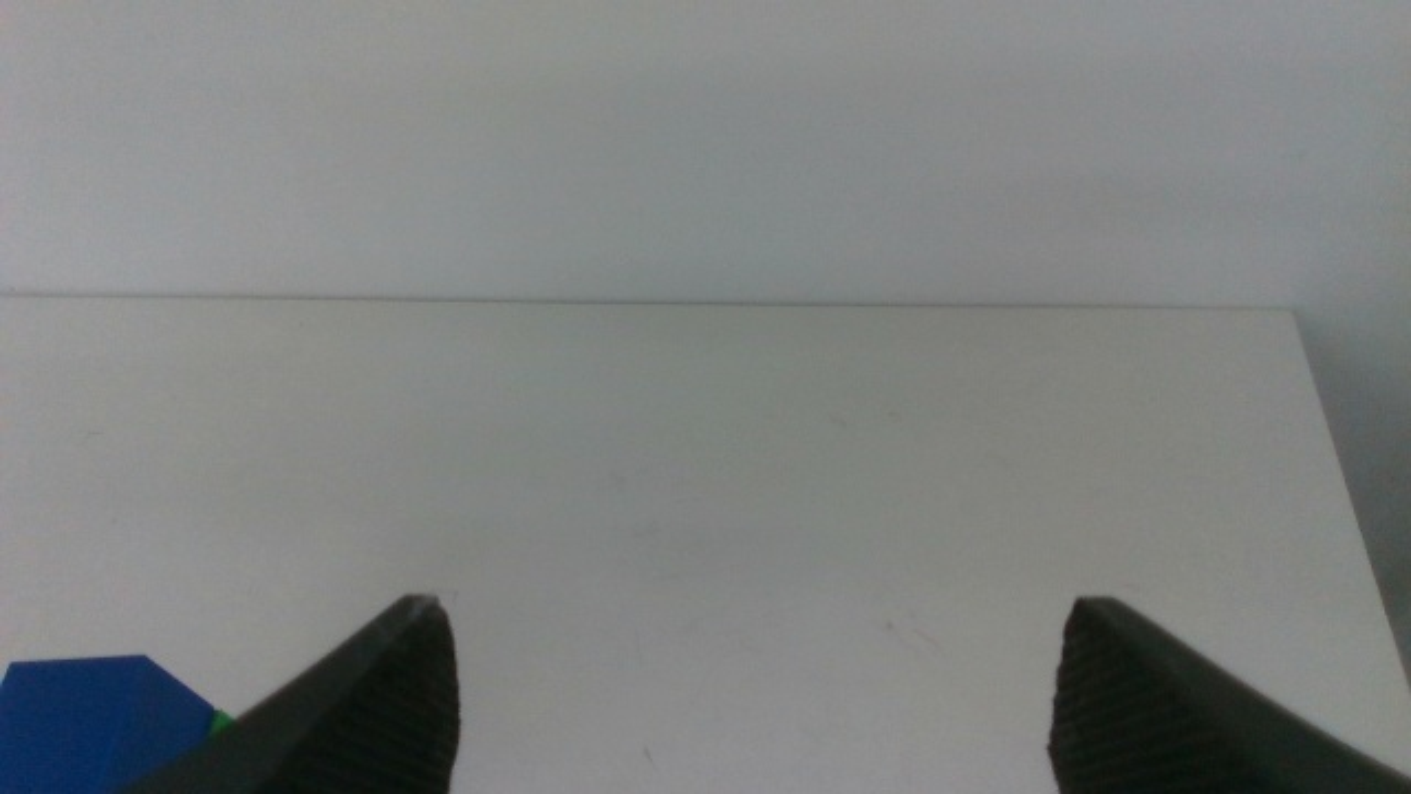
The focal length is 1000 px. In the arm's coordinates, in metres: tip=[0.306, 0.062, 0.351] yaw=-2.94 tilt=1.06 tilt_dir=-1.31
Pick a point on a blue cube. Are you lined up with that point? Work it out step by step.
Blue cube: at (89, 722)
Spot straight below the gripper: below the picture
Error right in the picture: about -0.239 m
Error up in the picture: about 0.083 m
Picture right, in the arm's axes = (cos(yaw), sin(yaw)) = (cos(-2.94), sin(-2.94)) = (-0.980, -0.200)
Picture up, in the arm's axes = (-sin(yaw), cos(yaw)) = (0.200, -0.980)
Move = error right * picture right + error up * picture up = -0.239 * (-0.980, -0.200) + 0.083 * (0.200, -0.980) = (0.251, -0.034) m
Goal = tip + move = (0.306, 0.062) + (0.251, -0.034) = (0.557, 0.028) m
Distance to move = sqrt(0.251^2 + (-0.034)^2) = 0.253 m
Lined up (within 0.02 m)? 0.253 >= 0.02, so no
